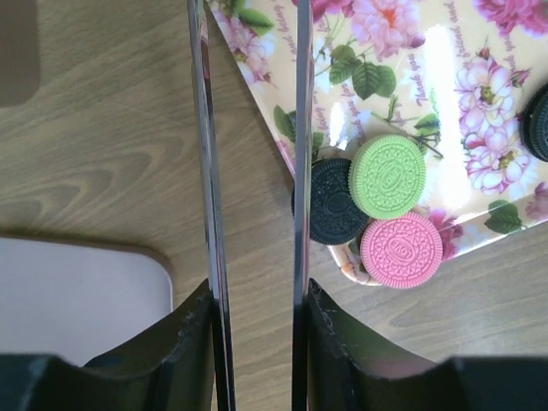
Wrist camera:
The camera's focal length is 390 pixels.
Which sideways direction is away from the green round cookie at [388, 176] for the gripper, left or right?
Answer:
left
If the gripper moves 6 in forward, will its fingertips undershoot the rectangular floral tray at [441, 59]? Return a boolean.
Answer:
false
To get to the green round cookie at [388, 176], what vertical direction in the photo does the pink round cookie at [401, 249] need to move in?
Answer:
up
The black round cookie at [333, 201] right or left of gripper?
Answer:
right
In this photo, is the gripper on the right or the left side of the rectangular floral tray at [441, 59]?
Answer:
left
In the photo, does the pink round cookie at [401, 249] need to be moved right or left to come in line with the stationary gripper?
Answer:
left
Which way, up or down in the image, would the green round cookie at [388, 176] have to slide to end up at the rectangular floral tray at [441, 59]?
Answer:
up
